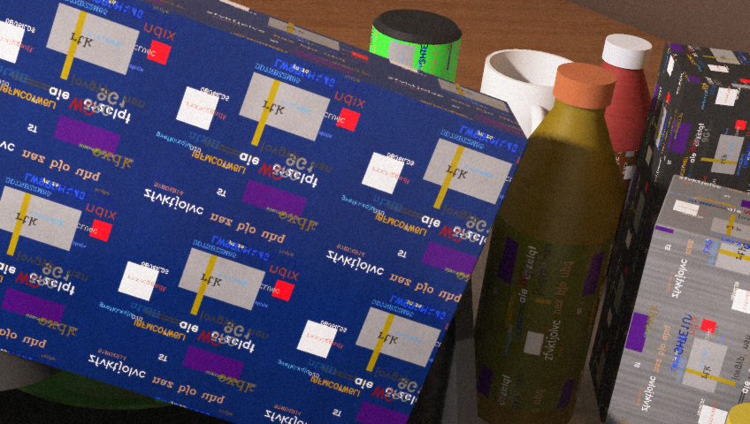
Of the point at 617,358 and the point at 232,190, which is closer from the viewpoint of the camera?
the point at 232,190

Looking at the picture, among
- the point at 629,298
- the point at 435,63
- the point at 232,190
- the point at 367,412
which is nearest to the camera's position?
the point at 232,190

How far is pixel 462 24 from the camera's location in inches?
149.80

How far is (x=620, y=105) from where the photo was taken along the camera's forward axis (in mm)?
814

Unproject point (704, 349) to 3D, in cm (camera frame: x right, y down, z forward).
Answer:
(15.0, 6.2, 57.2)

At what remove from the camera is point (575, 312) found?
2.182 feet

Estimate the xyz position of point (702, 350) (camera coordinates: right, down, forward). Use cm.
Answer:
(14.9, 6.3, 57.2)

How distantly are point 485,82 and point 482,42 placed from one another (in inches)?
109.69

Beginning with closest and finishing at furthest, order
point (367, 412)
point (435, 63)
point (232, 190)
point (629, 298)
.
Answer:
point (232, 190) < point (367, 412) < point (629, 298) < point (435, 63)

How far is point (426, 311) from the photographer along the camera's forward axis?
0.54 meters

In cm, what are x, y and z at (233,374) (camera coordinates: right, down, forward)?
(-6.2, 7.1, 54.7)

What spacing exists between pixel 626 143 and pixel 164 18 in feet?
1.34

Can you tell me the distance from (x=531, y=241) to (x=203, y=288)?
0.19 m

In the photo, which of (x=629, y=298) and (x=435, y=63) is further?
(x=435, y=63)

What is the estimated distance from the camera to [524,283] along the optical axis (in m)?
0.66

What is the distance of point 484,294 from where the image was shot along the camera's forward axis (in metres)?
0.69

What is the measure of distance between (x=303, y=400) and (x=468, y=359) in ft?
0.25

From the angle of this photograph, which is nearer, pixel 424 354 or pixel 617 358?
pixel 424 354

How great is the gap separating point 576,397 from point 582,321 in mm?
60

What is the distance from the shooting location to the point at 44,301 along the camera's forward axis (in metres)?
0.53

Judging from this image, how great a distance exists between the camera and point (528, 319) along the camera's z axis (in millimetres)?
665

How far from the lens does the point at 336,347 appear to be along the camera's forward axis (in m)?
0.54

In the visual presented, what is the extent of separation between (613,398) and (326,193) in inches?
7.17
